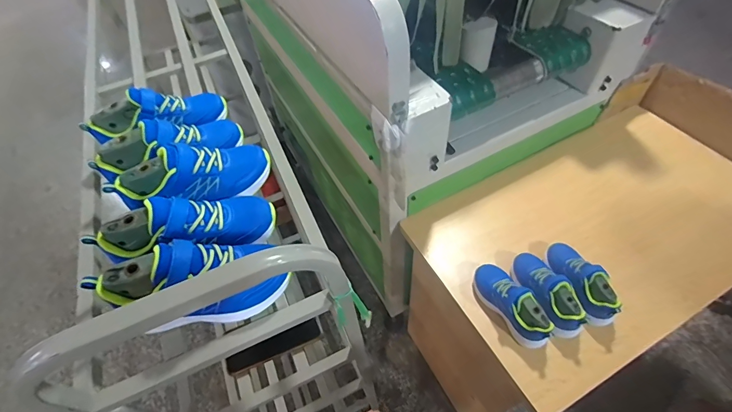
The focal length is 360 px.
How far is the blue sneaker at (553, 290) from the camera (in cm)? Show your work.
Opposite edges: (521, 253), (580, 331)
Physical span across the line of sight ≈ 18.9 cm
Span in the image = √((580 − 521)² + (331 − 253)²) = 98 px
Depth = focal length × physical span ÷ span in the image = 360 × 18.9 ÷ 98 = 69.4 cm
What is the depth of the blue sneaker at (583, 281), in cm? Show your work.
Opposite edges: (555, 243), (612, 321)
Physical span across the line of sight ≈ 18.9 cm
Span in the image = √((612 − 555)² + (321 − 243)²) = 97 px
Depth = focal length × physical span ÷ span in the image = 360 × 18.9 ÷ 97 = 70.1 cm
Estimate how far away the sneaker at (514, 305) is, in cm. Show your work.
Opposite edges: (479, 266), (546, 342)
Physical span across the line of sight ≈ 19.3 cm
Span in the image = √((546 − 479)² + (342 − 266)²) = 101 px
Depth = focal length × physical span ÷ span in the image = 360 × 19.3 ÷ 101 = 68.8 cm
